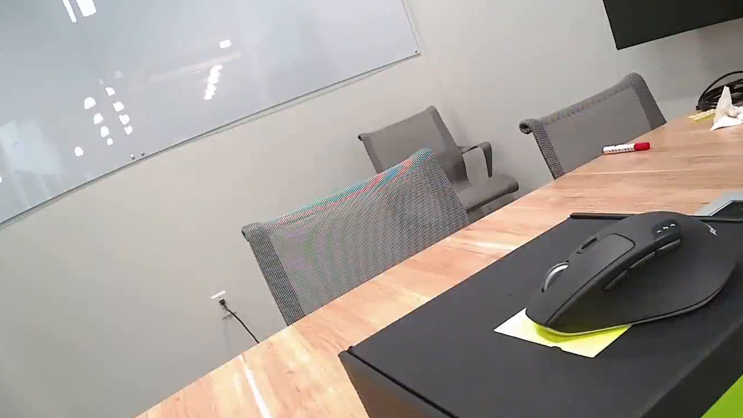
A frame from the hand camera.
Say how far the box at <637, 362> is from the mouse at <637, 277>. Use m. Reply in plain English. About 0.052 meters, straight-line.
the mouse at <637, 277> how wide
Use m. Reply in plain English. 0.054 meters
Please estimate the real-world length of the mouse at <637, 277>, taking its longest visible dimension. Use m. Reply in plain English. About 0.092 meters, I think.
